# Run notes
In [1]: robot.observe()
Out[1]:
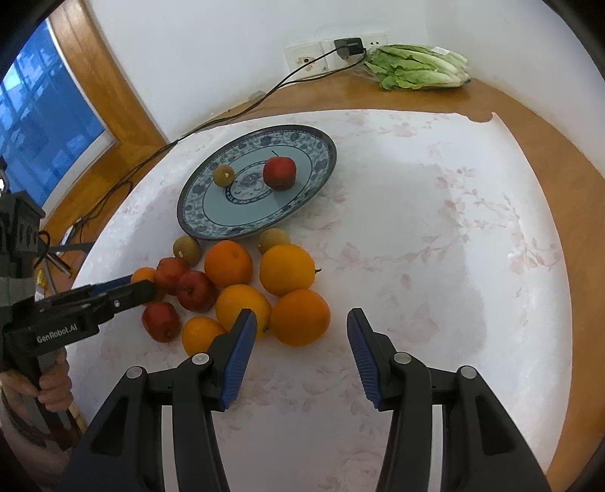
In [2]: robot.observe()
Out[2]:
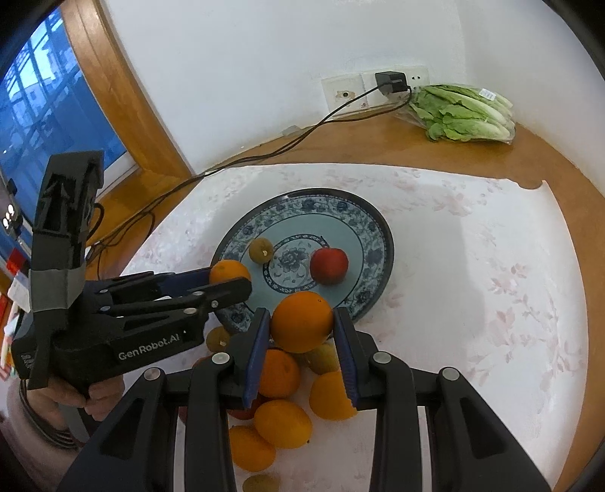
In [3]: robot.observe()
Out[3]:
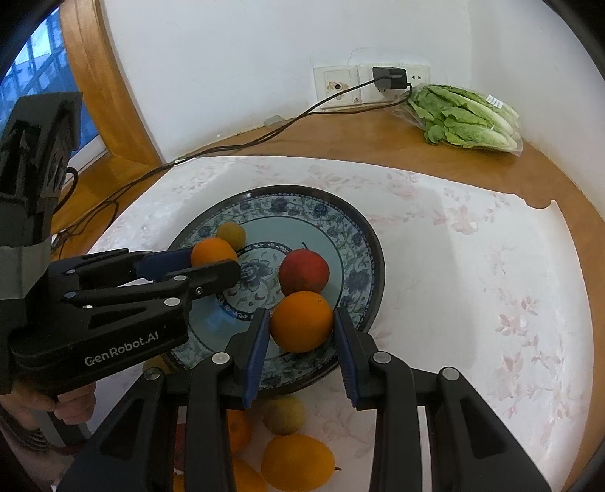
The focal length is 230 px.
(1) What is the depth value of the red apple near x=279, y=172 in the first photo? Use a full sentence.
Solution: The scene depth at the red apple near x=279, y=172 in the first photo is 7.5 inches.
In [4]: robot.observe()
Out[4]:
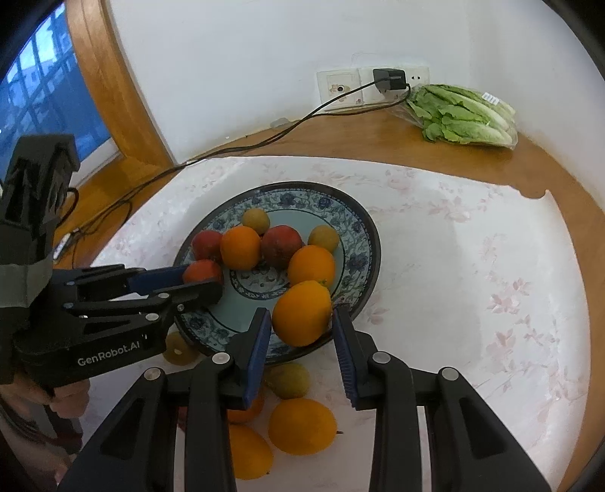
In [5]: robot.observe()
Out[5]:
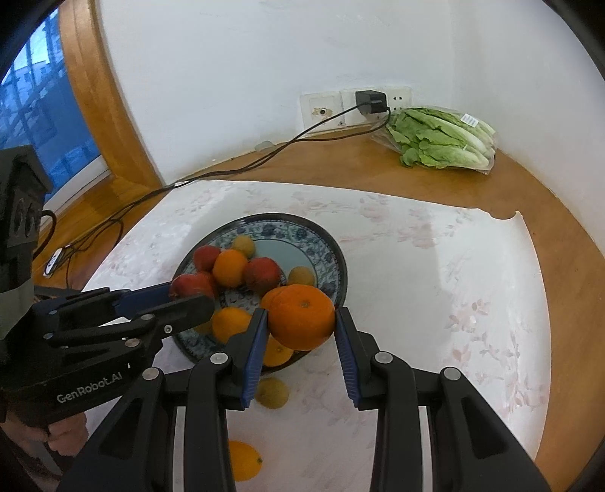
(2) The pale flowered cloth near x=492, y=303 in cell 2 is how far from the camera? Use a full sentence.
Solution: Looking through the camera, the pale flowered cloth near x=492, y=303 in cell 2 is about 5.4 inches away.
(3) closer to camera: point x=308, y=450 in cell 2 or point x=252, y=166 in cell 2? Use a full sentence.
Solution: From the camera's viewpoint, the closer of point x=308, y=450 in cell 2 and point x=252, y=166 in cell 2 is point x=308, y=450 in cell 2.
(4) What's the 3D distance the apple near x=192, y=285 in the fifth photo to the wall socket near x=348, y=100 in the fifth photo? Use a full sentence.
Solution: The distance of the apple near x=192, y=285 in the fifth photo from the wall socket near x=348, y=100 in the fifth photo is about 18.7 inches.
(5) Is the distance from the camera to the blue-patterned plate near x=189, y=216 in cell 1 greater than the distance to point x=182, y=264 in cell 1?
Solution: Yep
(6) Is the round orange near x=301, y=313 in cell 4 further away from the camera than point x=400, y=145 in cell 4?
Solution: Nope
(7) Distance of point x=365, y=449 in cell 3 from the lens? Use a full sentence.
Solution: Looking through the camera, point x=365, y=449 in cell 3 is about 3.6 inches away.
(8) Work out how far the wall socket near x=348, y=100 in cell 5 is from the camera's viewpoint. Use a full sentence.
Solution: Looking through the camera, the wall socket near x=348, y=100 in cell 5 is about 16.1 inches away.
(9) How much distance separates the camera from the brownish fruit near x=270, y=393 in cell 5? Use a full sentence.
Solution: The camera sees the brownish fruit near x=270, y=393 in cell 5 at a depth of 5.4 inches.
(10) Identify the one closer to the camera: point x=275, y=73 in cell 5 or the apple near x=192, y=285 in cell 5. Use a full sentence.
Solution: Point x=275, y=73 in cell 5 and the apple near x=192, y=285 in cell 5 differ in depth, and the closer of them is the apple near x=192, y=285 in cell 5.
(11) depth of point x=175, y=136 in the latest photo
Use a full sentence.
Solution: The z-distance from the camera to point x=175, y=136 in the latest photo is 14.9 inches.
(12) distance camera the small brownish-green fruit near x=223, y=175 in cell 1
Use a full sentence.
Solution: The estimated depth of the small brownish-green fruit near x=223, y=175 in cell 1 from the camera is 8.9 inches.
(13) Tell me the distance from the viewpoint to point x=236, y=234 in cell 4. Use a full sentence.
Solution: Point x=236, y=234 in cell 4 sits 6.7 inches from the camera.
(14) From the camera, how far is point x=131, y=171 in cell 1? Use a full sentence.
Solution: Point x=131, y=171 in cell 1 has a depth from the camera of 16.8 inches.
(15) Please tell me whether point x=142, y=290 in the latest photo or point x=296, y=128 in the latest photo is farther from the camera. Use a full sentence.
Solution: Ranking point x=142, y=290 in the latest photo and point x=296, y=128 in the latest photo by depth, the farther comes out as point x=296, y=128 in the latest photo.
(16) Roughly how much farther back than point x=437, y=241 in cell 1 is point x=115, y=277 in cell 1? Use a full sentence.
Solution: The camera's distance to point x=115, y=277 in cell 1 is greater than its distance to point x=437, y=241 in cell 1 by 3.3 inches.
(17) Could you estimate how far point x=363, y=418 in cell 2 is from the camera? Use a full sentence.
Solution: In camera coordinates, point x=363, y=418 in cell 2 has a depth of 4.9 inches.
